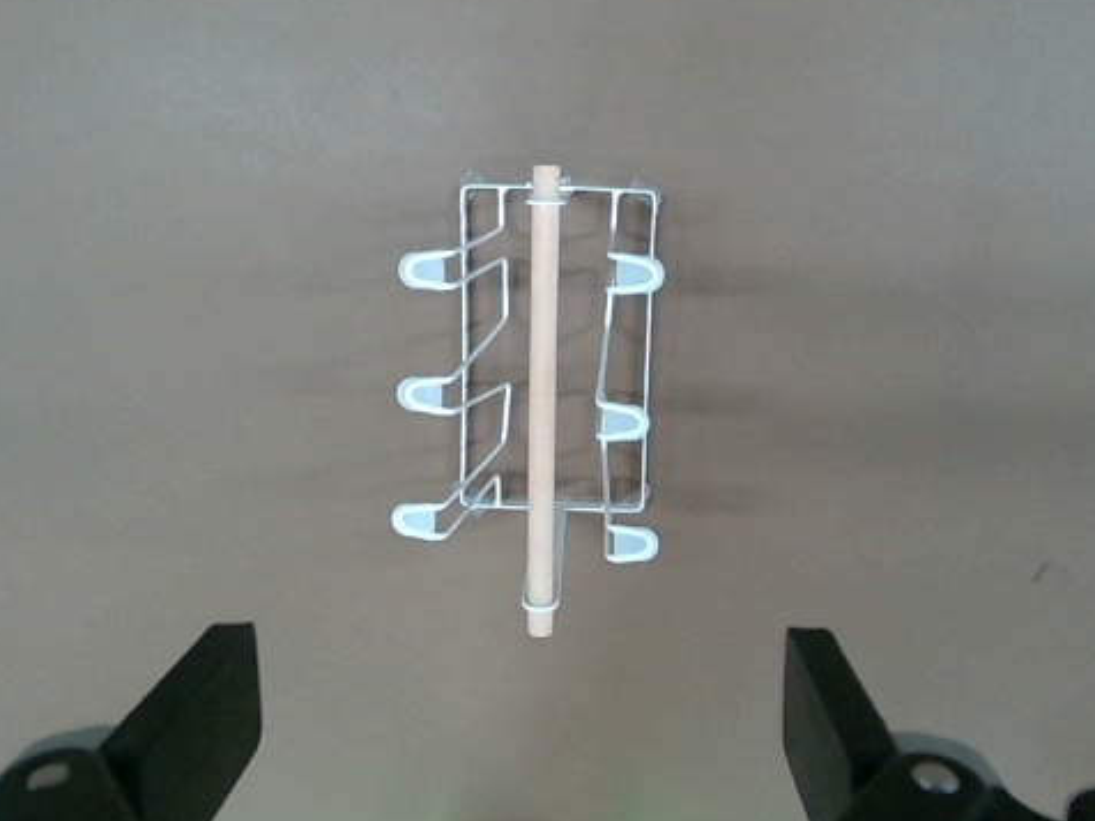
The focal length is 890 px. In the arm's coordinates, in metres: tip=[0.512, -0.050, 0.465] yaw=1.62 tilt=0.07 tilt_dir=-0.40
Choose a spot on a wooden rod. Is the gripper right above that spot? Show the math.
Wooden rod: at (548, 173)
Where the gripper would land: (582, 333)
Error right in the picture ≈ -0.010 m
Error up in the picture ≈ 0.104 m
Picture right, in the arm's axes = (cos(yaw), sin(yaw)) = (cos(1.62), sin(1.62)) = (-0.049, 0.999)
Picture up, in the arm's axes = (-sin(yaw), cos(yaw)) = (-0.999, -0.049)
Move = error right × picture right + error up × picture up = -0.010 × (-0.049, 0.999) + 0.104 × (-0.999, -0.049) = (-0.103, -0.015) m
New position = tip + move = (0.512, -0.050) + (-0.103, -0.015) = (0.409, -0.065) m
Length of the move = √((-0.103)² + (-0.015)²) = 0.104 m
Lined up (within 0.02 m)? 0.104 ≥ 0.02, so no
